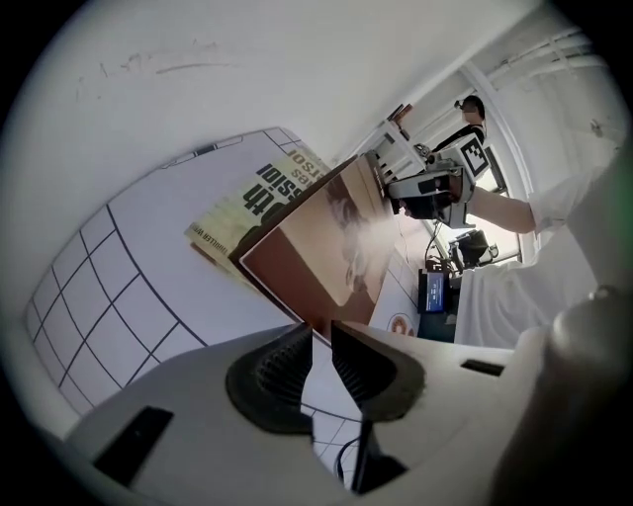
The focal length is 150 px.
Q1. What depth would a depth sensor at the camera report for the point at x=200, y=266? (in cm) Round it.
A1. 14

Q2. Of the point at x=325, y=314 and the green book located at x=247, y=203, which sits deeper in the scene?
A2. green book located at x=247, y=203

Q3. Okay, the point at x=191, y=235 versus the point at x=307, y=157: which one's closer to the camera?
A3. point at x=191, y=235

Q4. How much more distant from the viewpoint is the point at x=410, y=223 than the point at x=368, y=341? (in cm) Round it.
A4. 214

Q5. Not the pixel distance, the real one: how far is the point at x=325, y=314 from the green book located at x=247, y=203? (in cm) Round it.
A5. 14

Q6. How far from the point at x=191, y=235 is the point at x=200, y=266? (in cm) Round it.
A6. 4

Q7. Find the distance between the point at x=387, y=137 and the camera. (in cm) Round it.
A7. 115

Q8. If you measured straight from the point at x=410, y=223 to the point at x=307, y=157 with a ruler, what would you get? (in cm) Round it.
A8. 252

